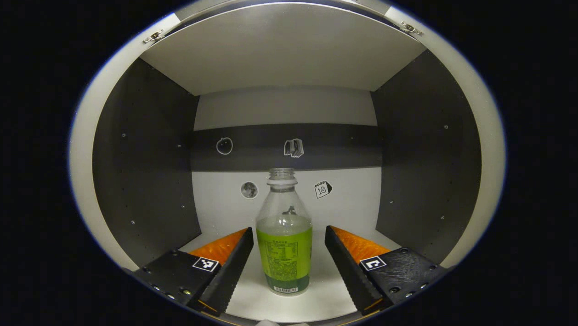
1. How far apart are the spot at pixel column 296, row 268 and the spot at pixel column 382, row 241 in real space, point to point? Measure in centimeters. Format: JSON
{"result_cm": 26.9}
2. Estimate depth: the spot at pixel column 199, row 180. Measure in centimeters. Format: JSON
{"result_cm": 31.4}
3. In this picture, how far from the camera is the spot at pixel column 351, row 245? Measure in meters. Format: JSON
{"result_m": 0.100}
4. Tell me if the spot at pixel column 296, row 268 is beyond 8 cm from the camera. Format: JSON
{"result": true}
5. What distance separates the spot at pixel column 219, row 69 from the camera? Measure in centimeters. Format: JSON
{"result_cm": 21.6}
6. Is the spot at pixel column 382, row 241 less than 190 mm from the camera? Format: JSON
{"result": false}
